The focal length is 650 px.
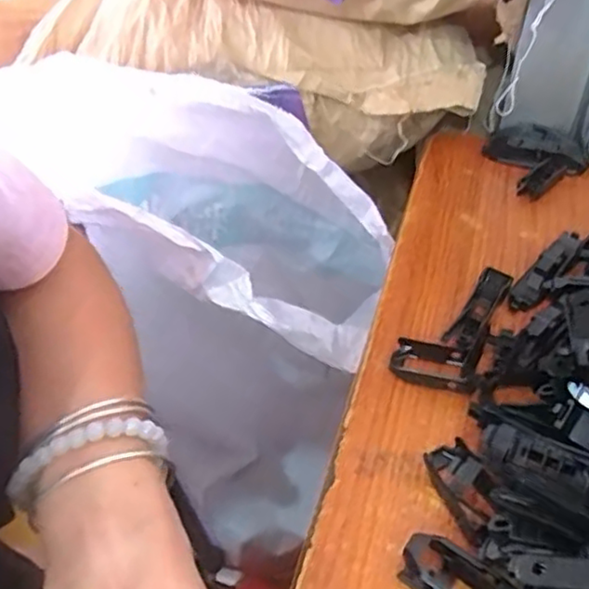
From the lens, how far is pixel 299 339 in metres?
0.441

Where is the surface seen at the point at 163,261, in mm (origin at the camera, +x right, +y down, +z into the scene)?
(-99, -27, 516)

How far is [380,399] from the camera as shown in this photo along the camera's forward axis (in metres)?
0.348

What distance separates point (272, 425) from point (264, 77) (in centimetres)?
43.3

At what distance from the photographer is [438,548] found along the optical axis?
0.954 feet

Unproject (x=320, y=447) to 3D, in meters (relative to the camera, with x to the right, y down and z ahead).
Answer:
(0.034, 0.177, 0.792)

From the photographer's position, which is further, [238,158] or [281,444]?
[281,444]

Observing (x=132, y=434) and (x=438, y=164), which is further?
(x=438, y=164)

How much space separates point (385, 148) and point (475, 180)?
12.0cm

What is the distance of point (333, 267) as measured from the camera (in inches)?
26.60

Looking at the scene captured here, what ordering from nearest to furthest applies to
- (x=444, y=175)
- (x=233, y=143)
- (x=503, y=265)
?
(x=503, y=265) < (x=444, y=175) < (x=233, y=143)

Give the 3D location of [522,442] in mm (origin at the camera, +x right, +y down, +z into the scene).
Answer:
(110, 71, 310)

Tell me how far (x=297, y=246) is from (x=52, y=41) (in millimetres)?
314

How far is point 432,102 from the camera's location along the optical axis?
0.488 meters

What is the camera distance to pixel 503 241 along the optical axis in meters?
0.432

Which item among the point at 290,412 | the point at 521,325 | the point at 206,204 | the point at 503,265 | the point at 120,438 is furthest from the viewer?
the point at 290,412

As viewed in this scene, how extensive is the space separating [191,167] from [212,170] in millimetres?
19

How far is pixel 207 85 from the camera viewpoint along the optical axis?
0.494 meters

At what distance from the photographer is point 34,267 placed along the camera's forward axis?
324mm

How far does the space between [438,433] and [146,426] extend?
0.461 feet

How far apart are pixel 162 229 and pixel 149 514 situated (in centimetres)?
22.6

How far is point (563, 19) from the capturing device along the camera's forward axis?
43.8 centimetres

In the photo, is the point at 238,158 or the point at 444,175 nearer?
the point at 444,175
